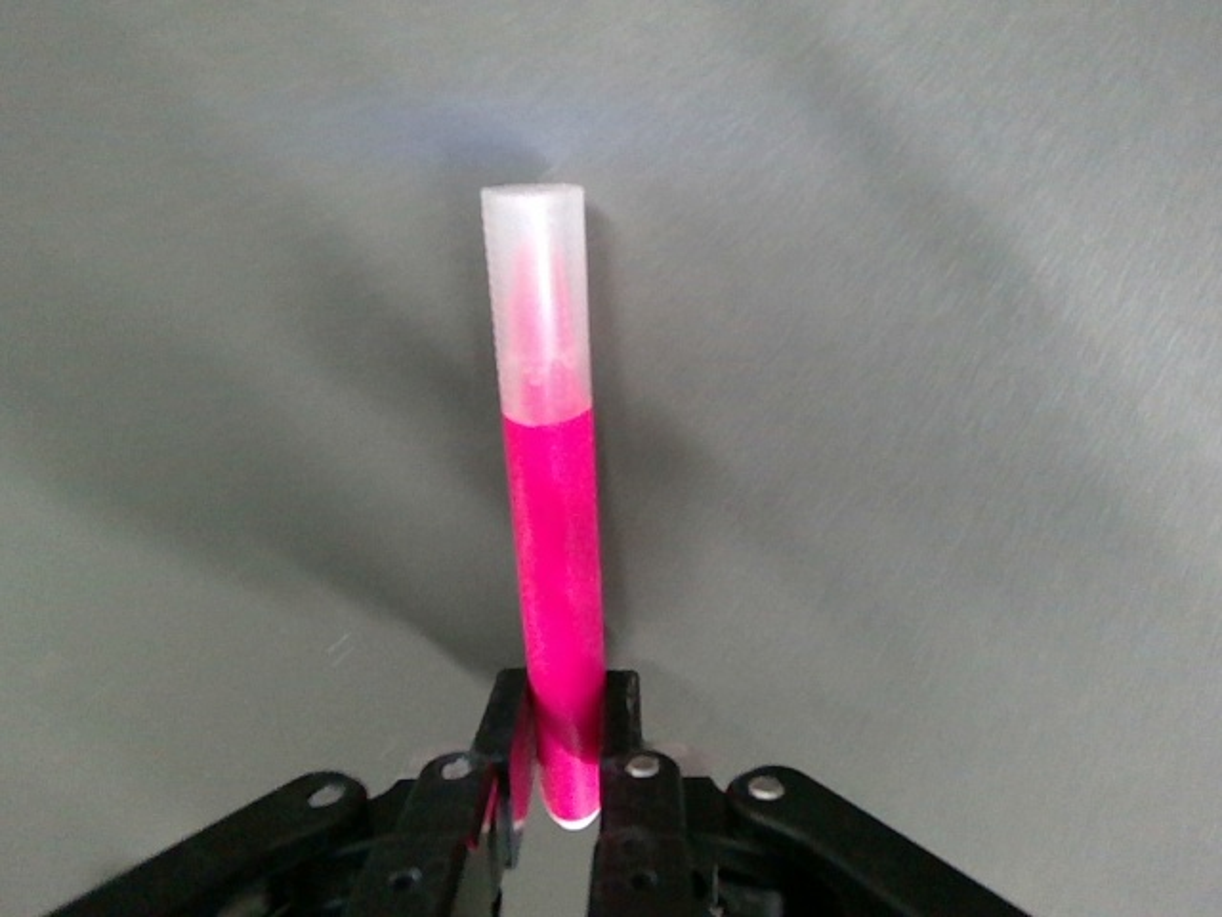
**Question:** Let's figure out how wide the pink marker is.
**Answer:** 0.6 inches

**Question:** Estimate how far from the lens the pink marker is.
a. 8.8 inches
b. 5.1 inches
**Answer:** b. 5.1 inches

